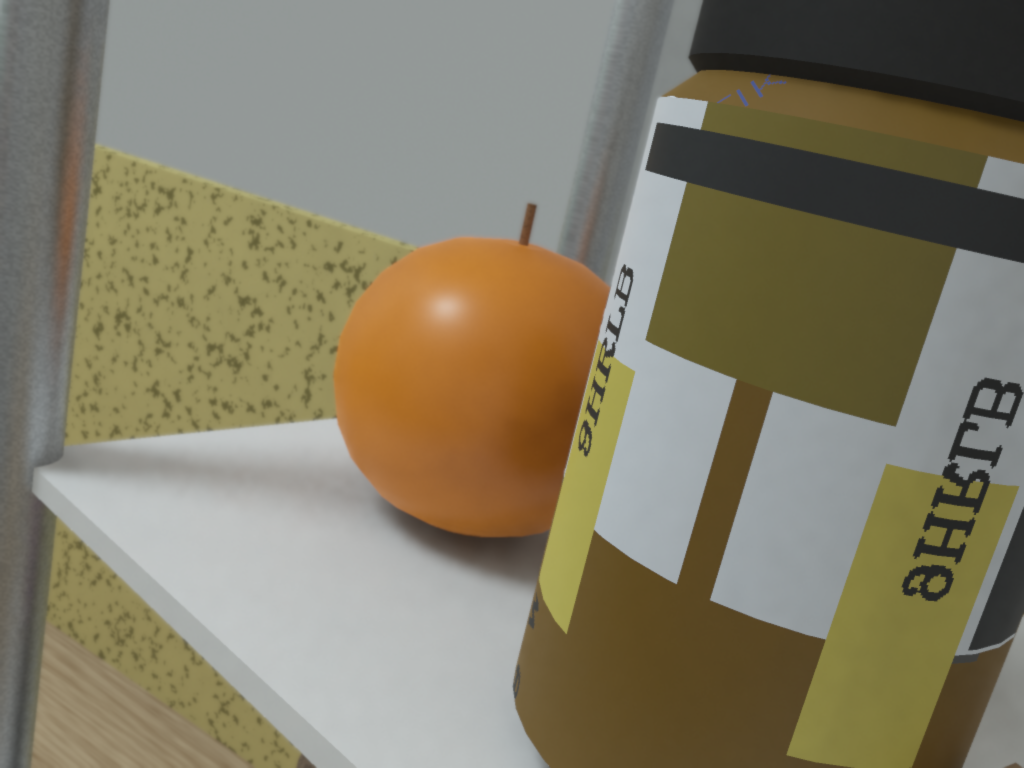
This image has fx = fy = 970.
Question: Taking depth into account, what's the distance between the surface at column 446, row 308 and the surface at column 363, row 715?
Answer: 3.5 inches

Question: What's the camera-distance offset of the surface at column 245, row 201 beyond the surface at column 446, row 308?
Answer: 20.7 inches

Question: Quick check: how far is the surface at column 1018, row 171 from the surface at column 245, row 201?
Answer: 27.1 inches

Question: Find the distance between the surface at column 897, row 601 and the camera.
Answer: 5.1 inches

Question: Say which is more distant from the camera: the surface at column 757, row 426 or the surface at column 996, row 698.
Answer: The surface at column 996, row 698

